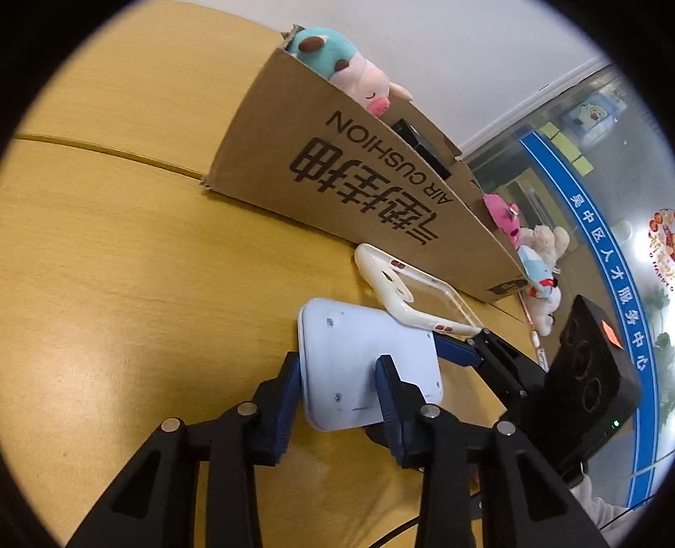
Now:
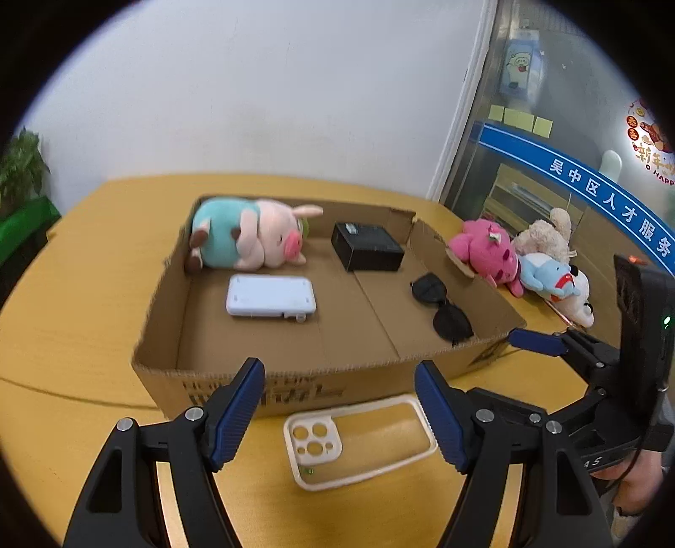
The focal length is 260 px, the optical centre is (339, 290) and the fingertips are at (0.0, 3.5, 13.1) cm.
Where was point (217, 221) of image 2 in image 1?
[333, 43]
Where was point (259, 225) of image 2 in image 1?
[362, 72]
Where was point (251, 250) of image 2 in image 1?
[346, 85]
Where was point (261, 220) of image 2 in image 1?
[365, 70]
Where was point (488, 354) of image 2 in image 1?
[503, 289]
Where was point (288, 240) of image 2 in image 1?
[377, 100]
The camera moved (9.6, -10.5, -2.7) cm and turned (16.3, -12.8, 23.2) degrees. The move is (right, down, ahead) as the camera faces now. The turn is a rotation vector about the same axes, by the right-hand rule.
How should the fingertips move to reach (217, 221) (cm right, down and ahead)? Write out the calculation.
Same point in image 1: (333, 43)
Lens distortion: too large to triangulate
Depth by eye ≈ 28.1 cm
Right of the camera ≈ -14.7 cm
Down from the camera ≈ -8.4 cm
From the fingertips = (right, down, depth) − fingertips = (-14.7, -8.4, 28.1) − (0.0, 3.5, 13.1) = (-14.7, -11.9, 15.0) cm
Between the fingers? no
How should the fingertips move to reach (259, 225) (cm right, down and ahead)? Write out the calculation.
Same point in image 1: (362, 72)
Lens distortion: too large to triangulate
Depth by eye ≈ 31.8 cm
Right of the camera ≈ -10.3 cm
Down from the camera ≈ -8.4 cm
From the fingertips = (right, down, depth) − fingertips = (-10.3, -8.4, 31.8) − (0.0, 3.5, 13.1) = (-10.3, -11.9, 18.7) cm
Between the fingers? no
